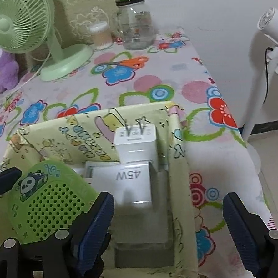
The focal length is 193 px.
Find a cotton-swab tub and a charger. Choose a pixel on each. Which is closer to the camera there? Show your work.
Cotton-swab tub: at (102, 36), depth ≈ 45.2 cm
Charger: at (136, 144), depth ≈ 17.1 cm
Compare the depths: 17.1 < 45.2
Closer: charger
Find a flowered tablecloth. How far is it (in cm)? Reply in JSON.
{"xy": [137, 85], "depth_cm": 35.0}
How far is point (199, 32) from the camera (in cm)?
56.1
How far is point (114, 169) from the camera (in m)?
0.17
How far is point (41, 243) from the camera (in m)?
0.07
